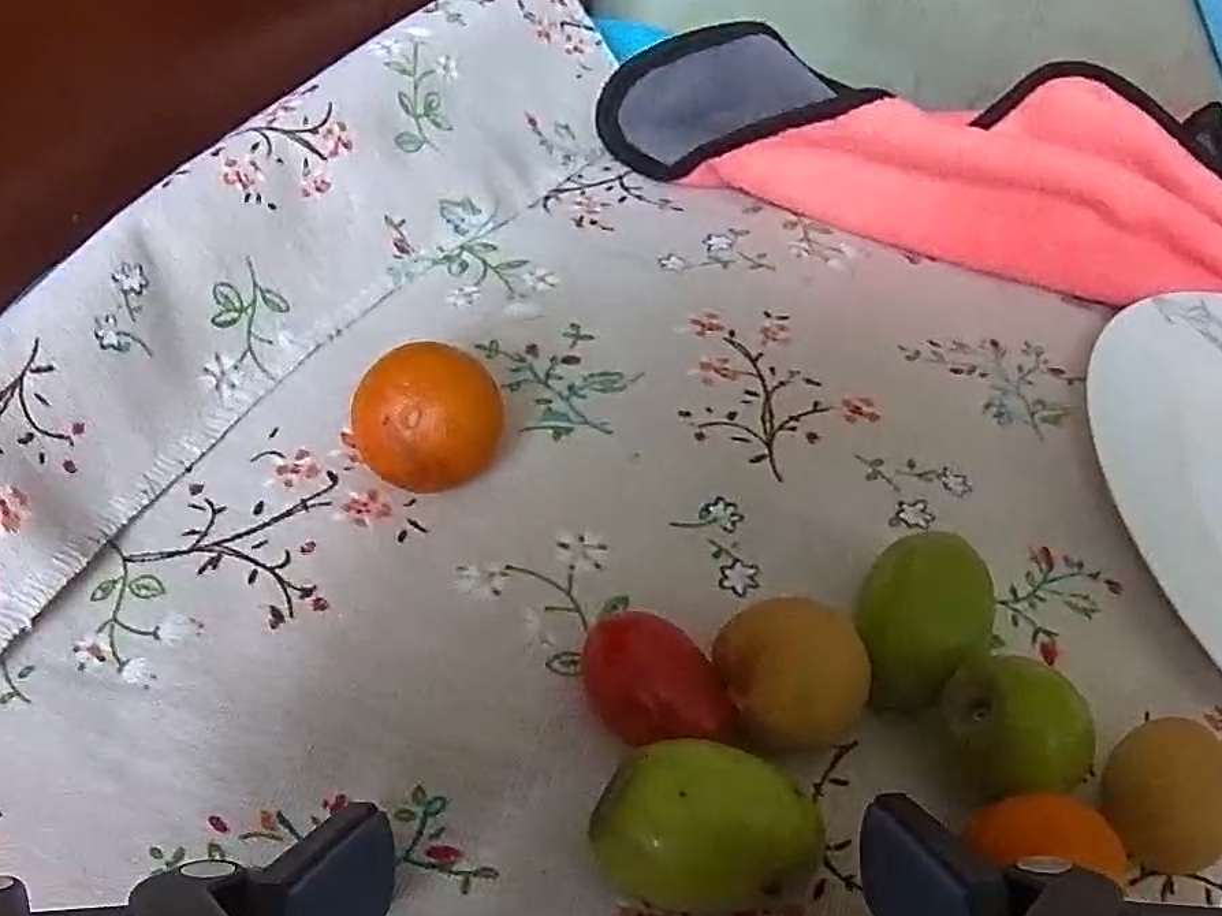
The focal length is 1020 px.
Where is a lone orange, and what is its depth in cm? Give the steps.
Pixel: (429, 416)
Opposite edges: (349, 416), (506, 416)
Apparent size = 506 − 349 = 157 px
Physical size ≈ 3.2 cm
Depth = focal length × physical size / apparent size = 1020 × 3.2 / 157 = 20.8 cm
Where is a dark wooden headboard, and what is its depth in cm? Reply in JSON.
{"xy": [19, 12], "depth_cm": 16.3}
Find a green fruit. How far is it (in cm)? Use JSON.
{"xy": [705, 826], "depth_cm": 15.0}
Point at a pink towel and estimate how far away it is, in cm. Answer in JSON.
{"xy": [1017, 190], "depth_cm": 29.7}
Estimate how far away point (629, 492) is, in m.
0.219
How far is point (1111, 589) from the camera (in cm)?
22.3
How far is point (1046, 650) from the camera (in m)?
0.208
